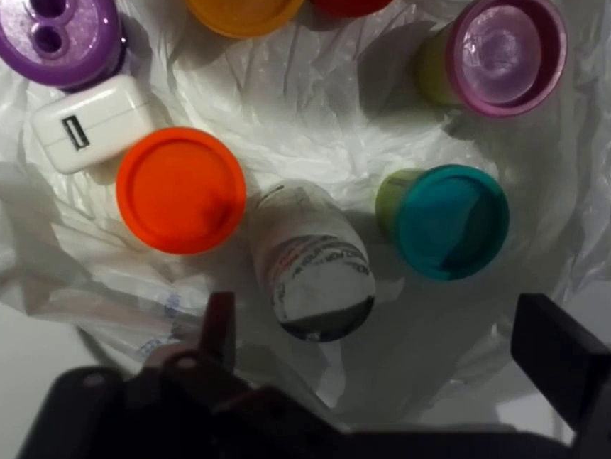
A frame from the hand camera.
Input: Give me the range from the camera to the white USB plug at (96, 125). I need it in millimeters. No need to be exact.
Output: Maybe 201 millimeters.
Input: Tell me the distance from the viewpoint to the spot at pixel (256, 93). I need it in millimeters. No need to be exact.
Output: The spot at pixel (256, 93) sits about 253 millimeters away.
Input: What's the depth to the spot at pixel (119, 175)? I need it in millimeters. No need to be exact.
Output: Roughly 199 millimeters from the viewpoint.
